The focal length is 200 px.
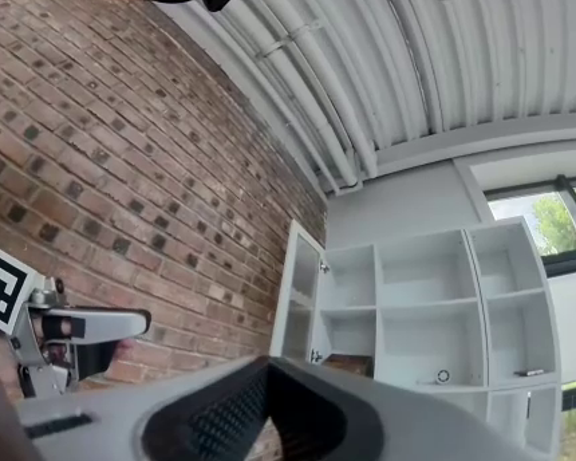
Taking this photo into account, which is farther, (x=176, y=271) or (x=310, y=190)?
(x=310, y=190)

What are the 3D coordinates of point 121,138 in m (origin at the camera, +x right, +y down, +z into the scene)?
(-0.470, -0.282, 0.464)

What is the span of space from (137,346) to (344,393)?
21.93 inches

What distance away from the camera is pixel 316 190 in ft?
5.249

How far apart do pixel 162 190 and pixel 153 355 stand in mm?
472

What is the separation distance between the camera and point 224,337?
23.78 inches

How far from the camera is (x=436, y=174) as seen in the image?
1.353 meters

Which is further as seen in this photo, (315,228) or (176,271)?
(315,228)

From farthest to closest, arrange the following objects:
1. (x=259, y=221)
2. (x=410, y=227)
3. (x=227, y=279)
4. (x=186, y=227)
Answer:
1. (x=410, y=227)
2. (x=259, y=221)
3. (x=227, y=279)
4. (x=186, y=227)

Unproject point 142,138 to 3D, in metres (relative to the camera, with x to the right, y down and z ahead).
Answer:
(-0.436, -0.295, 0.521)

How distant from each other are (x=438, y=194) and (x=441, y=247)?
593 millimetres

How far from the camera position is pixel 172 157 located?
599 mm

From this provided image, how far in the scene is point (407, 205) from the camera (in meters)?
1.355

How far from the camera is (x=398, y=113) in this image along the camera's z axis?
133.9 centimetres

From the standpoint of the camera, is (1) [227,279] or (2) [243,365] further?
(1) [227,279]

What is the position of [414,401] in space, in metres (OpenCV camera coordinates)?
(0.048, 0.060, 0.052)

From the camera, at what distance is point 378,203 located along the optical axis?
150.2cm

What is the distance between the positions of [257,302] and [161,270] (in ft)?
1.350

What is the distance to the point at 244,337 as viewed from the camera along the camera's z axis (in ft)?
2.215

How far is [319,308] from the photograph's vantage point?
0.918 m

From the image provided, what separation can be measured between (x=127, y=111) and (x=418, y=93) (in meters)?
1.662

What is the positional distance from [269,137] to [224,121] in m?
0.363

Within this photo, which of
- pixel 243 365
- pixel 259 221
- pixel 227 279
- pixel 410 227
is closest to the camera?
pixel 243 365
